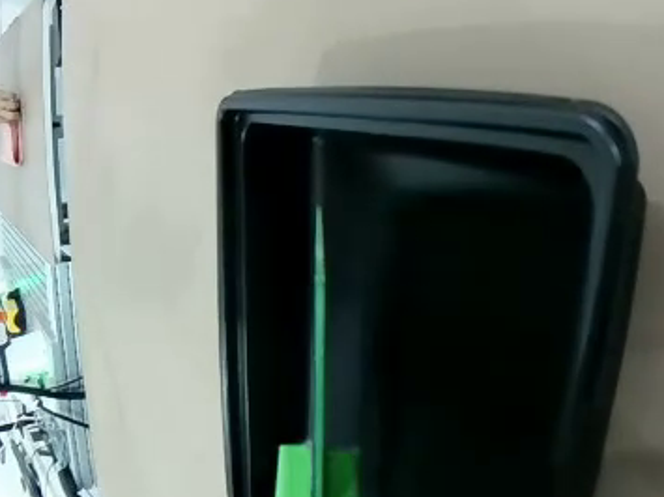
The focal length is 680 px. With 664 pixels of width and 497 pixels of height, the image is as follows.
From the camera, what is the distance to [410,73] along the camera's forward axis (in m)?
0.175

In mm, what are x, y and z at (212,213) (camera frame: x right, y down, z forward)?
(-52, -15, 287)

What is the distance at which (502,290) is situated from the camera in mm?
152

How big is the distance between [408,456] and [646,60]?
12.6 cm

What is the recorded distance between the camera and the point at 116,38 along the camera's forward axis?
0.377 meters

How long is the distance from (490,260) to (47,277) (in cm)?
147.0

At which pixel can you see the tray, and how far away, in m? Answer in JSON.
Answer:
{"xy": [606, 307], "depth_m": 0.097}

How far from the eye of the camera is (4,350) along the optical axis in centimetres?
145.1

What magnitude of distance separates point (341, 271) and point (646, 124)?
0.359ft

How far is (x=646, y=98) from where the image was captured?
0.119 m

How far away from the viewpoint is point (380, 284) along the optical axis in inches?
7.50

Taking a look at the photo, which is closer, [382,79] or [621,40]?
[621,40]

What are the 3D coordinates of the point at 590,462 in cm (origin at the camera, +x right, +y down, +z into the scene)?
(4.7, 3.8, 11.1)

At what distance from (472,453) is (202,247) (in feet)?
0.572

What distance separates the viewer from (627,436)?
5.08 inches

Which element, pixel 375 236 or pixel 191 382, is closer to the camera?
pixel 375 236

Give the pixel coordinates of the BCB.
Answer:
(317, 288)

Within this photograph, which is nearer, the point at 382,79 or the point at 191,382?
the point at 382,79

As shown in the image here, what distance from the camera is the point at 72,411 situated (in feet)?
4.876
